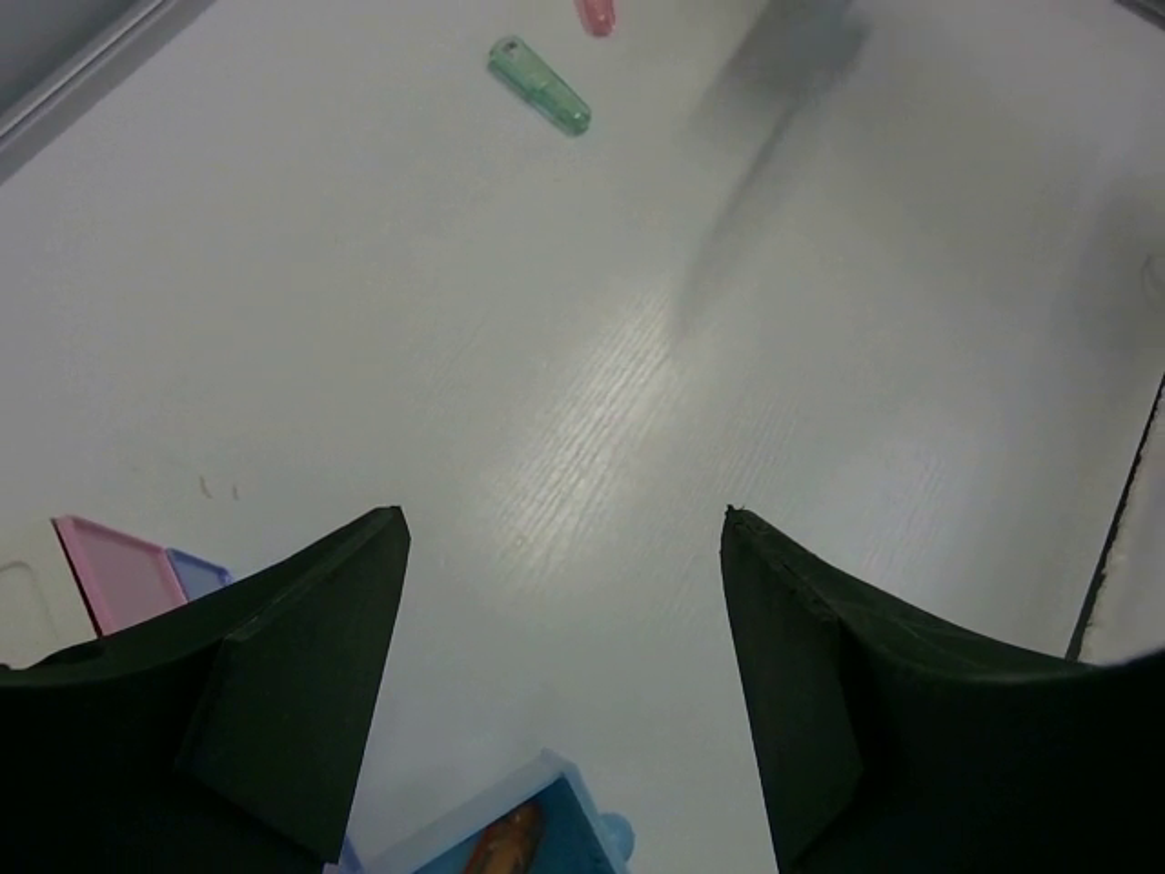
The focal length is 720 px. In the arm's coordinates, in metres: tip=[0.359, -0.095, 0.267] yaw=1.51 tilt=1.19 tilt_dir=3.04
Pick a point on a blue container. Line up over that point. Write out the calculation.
Blue container: at (585, 842)
Going straight down, the gripper lands at: (540, 619)
Offset right in the image ≈ 0.014 m
Offset up in the image ≈ -0.083 m
Image right, in the arm's axes = (cos(yaw), sin(yaw)) = (cos(1.51), sin(1.51)) = (0.061, 0.998)
Image up, in the arm's axes = (-sin(yaw), cos(yaw)) = (-0.998, 0.061)
Move = offset right × image right + offset up × image up = 0.014 × (0.061, 0.998) + (-0.083) × (-0.998, 0.061) = (0.084, 0.009) m
Target = tip + move = (0.359, -0.095) + (0.084, 0.009) = (0.443, -0.086) m
Distance to move = √(0.084² + 0.009²) = 0.084 m
Lined up before moving (within 0.02 m)? 0.084 ≥ 0.02, so no
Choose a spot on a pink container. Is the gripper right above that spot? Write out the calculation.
Pink container: at (122, 572)
Going straight down, the gripper lands at: (540, 619)
Offset right in the image ≈ -0.150 m
Offset up in the image ≈ 0.007 m
Image right, in the arm's axes = (cos(yaw), sin(yaw)) = (cos(1.51), sin(1.51)) = (0.061, 0.998)
Image up, in the arm's axes = (-sin(yaw), cos(yaw)) = (-0.998, 0.061)
Move = offset right × image right + offset up × image up = -0.150 × (0.061, 0.998) + 0.007 × (-0.998, 0.061) = (-0.016, -0.149) m
Target = tip + move = (0.359, -0.095) + (-0.016, -0.149) = (0.343, -0.244) m
Distance to move = √((-0.016)² + (-0.149)²) = 0.150 m
Lined up (within 0.02 m)? 0.150 ≥ 0.02, so no
